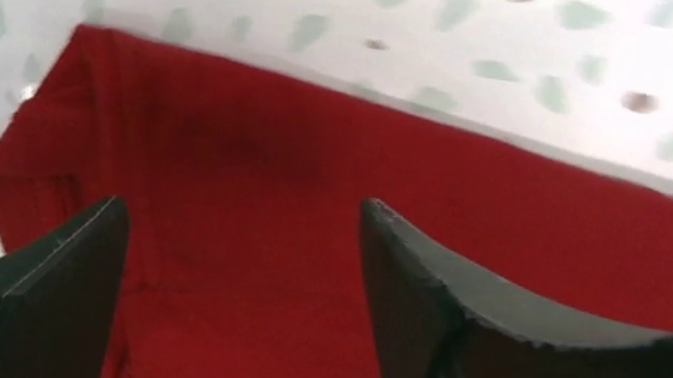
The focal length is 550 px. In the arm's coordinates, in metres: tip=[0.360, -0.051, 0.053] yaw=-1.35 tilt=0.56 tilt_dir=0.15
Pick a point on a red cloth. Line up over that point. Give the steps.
Red cloth: pixel (241, 167)
Spot straight below the gripper: (240, 155)
Error right in the image ≈ 0.001 m
Error up in the image ≈ -0.004 m
Image right, in the arm's axes = (cos(yaw), sin(yaw)) = (cos(-1.35), sin(-1.35)) = (0.219, -0.976)
Image up, in the arm's axes = (-sin(yaw), cos(yaw)) = (0.976, 0.219)
Move = error right * image right + error up * image up = 0.001 * (0.219, -0.976) + (-0.004) * (0.976, 0.219) = (-0.004, -0.002) m
New position = tip + move = (0.360, -0.051) + (-0.004, -0.002) = (0.356, -0.053) m
Length of the move = sqrt((-0.004)^2 + (-0.002)^2) = 0.004 m
Lined up before the move (within 0.02 m)? 0.004 < 0.02, so yes
